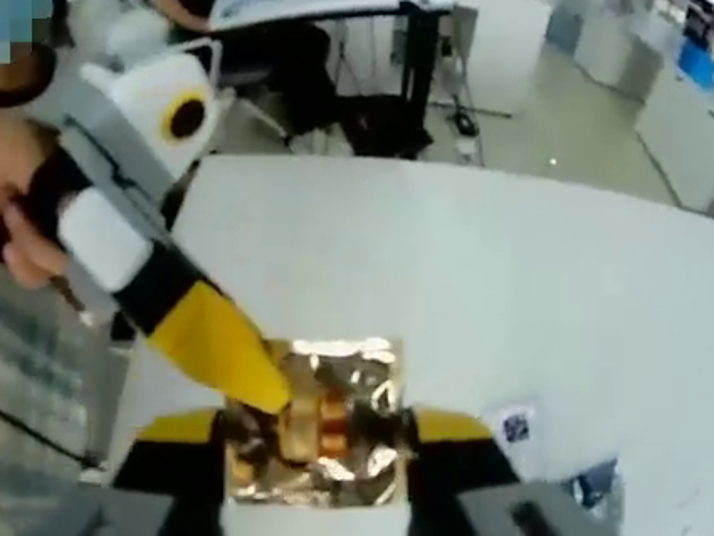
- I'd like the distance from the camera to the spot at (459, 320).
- Maybe 30.1 cm.
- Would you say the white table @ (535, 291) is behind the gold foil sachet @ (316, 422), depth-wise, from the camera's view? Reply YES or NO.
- YES
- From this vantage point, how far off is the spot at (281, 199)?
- Around 36.0 cm.
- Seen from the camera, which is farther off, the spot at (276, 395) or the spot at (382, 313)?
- That's the spot at (382, 313).
